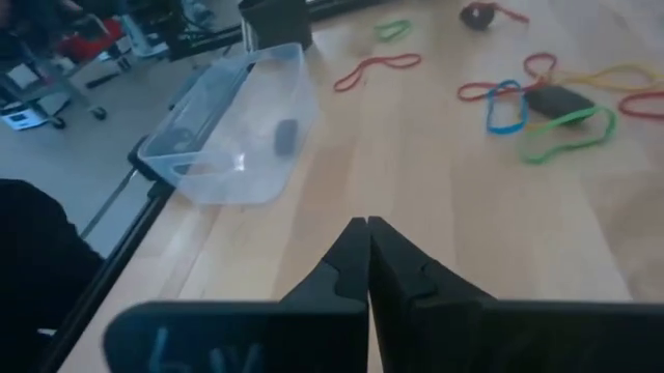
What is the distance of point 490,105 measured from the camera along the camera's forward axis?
1.148ft

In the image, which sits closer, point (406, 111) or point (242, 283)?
point (242, 283)

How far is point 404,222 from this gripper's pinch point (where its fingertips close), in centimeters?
17.8

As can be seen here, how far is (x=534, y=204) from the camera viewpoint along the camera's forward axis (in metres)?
0.254

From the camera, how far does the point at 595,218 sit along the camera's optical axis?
23.3 cm

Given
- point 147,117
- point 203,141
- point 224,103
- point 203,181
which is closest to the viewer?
point 203,181

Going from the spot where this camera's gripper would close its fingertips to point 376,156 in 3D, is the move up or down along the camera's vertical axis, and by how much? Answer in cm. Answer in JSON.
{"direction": "up", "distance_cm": 4.8}

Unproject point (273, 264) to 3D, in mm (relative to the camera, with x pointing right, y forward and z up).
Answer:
(-51, 291, -68)

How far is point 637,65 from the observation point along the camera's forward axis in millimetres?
326

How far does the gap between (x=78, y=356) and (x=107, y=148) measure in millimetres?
2812

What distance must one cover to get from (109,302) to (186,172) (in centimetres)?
14.4

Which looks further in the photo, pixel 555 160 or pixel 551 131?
pixel 551 131

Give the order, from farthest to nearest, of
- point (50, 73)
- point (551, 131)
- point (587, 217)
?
point (50, 73), point (551, 131), point (587, 217)

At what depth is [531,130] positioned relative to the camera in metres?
0.309

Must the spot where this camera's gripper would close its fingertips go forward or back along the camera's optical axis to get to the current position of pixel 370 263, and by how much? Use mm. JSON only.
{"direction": "back", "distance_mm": 22}

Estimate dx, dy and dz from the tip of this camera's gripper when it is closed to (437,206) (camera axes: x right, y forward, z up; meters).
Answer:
(0.077, 0.171, 0.001)

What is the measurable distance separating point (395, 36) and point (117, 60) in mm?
4481

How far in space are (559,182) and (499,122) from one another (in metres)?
0.090

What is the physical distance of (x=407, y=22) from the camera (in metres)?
0.563

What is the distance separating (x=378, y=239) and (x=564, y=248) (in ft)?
0.651

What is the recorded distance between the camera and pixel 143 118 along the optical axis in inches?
110.42

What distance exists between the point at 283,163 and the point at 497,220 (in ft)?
0.723

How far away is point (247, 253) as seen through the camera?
308mm

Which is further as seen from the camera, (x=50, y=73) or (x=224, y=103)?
(x=50, y=73)

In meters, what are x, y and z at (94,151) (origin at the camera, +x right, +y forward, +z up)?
(-1.864, 2.622, 0.268)

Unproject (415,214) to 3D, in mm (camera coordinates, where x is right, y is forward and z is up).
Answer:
(69, 281, -24)

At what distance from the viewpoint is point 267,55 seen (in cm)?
42.7
